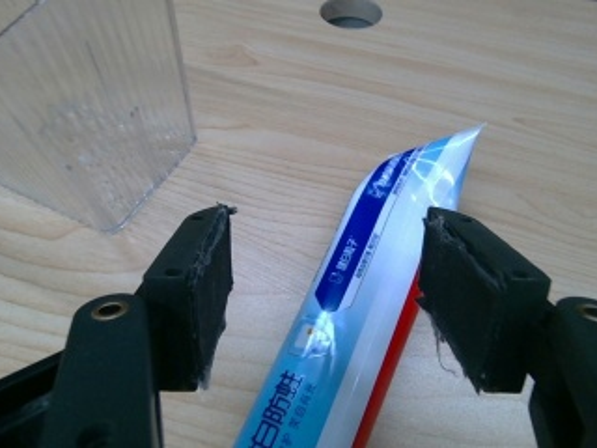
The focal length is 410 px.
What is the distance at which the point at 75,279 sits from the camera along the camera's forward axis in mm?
188

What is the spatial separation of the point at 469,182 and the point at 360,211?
3.51 inches

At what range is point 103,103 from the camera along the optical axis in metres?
0.160

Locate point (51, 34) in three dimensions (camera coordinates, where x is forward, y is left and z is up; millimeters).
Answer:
(128, 79, 61)

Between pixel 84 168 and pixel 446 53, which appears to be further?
pixel 446 53

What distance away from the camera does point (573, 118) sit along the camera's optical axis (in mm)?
252

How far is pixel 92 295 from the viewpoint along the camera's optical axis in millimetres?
184

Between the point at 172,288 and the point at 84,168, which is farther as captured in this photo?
the point at 84,168

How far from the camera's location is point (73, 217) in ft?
0.665

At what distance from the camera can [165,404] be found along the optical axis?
6.22 inches

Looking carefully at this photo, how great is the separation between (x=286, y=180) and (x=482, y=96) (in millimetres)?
145

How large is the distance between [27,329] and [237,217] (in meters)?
0.106

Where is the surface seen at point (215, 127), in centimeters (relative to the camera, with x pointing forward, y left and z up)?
(24.6, 5.0, 5.8)

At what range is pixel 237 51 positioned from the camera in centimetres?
29.1

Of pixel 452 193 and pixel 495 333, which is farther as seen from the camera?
pixel 452 193

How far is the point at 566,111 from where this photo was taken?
0.839ft

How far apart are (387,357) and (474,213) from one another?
0.107 meters

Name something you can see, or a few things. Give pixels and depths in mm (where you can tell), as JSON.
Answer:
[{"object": "clear container", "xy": [58, 103]}, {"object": "toothpaste tube", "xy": [366, 308], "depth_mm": 143}]
